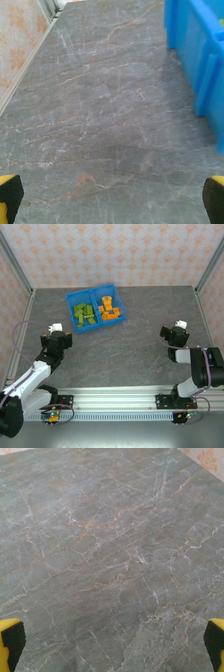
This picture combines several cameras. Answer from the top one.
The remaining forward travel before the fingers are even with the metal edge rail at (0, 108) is 220 millimetres.
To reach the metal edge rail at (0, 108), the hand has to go left.
